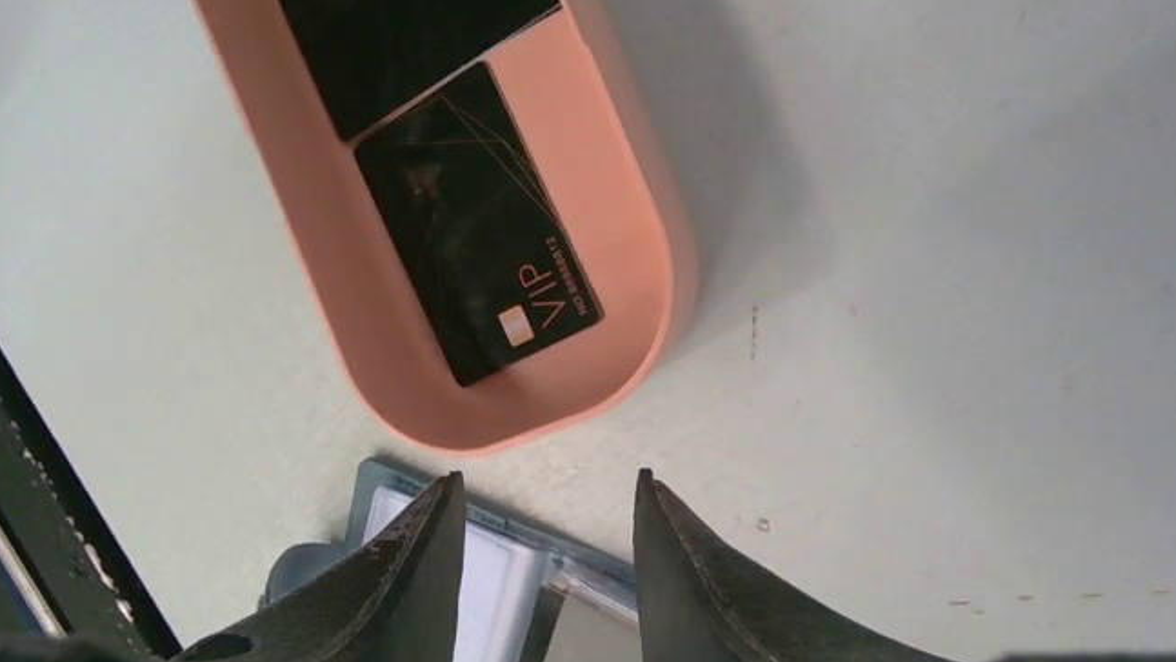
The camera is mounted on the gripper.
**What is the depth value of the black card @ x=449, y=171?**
24.3 centimeters.

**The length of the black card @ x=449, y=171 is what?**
8.4 centimeters.

